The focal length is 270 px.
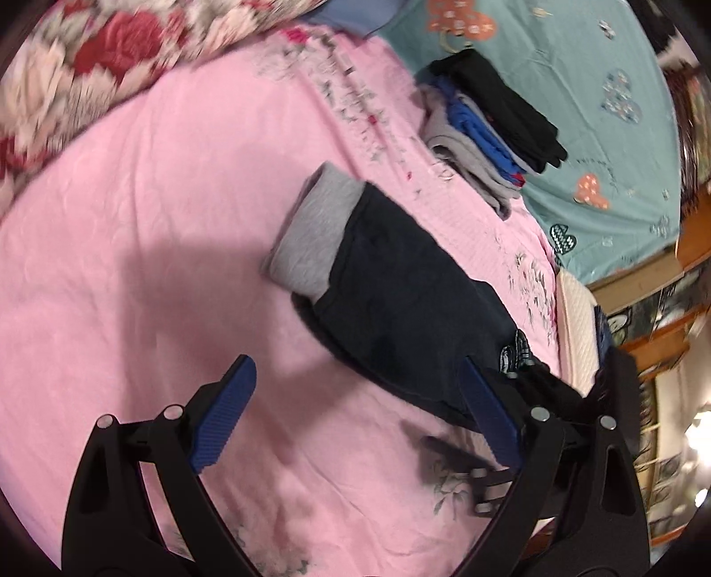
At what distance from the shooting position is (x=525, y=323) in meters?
0.453

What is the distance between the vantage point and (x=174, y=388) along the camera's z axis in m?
0.109

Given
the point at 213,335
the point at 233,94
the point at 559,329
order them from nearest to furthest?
the point at 213,335 → the point at 233,94 → the point at 559,329

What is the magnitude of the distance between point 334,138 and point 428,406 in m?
0.280

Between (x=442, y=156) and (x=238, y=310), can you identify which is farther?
(x=442, y=156)

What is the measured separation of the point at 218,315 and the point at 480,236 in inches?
15.96

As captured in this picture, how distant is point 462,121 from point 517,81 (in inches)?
11.10

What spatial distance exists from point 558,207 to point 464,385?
31.82 inches

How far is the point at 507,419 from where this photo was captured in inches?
2.64

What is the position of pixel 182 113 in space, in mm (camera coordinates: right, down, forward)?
(-142, -139, 159)

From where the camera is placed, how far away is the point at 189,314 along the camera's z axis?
0.130 m

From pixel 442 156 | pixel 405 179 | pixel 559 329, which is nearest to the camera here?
pixel 405 179

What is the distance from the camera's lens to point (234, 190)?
178 mm

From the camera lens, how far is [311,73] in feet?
0.902

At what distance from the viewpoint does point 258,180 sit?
0.635ft

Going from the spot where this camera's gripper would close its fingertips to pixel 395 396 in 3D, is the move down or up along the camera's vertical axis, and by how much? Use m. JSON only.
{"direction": "down", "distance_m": 0.055}

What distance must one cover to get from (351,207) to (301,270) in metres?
0.062

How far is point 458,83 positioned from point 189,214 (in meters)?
0.382

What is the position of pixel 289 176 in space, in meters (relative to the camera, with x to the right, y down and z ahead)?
(-0.056, -0.089, 0.213)

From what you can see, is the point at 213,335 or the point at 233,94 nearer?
the point at 213,335

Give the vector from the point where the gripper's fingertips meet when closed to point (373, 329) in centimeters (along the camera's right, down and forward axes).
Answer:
(1.2, -0.4, 4.6)

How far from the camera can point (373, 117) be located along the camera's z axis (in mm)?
311

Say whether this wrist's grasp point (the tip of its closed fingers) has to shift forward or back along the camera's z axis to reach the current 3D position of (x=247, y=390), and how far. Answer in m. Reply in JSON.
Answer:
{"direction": "back", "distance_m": 0.031}

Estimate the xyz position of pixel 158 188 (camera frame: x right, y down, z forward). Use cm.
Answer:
(-13.0, -6.2, 13.8)

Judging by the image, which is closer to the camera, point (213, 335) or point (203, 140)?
point (213, 335)

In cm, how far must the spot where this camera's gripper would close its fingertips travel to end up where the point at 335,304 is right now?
3.8

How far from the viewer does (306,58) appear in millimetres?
276
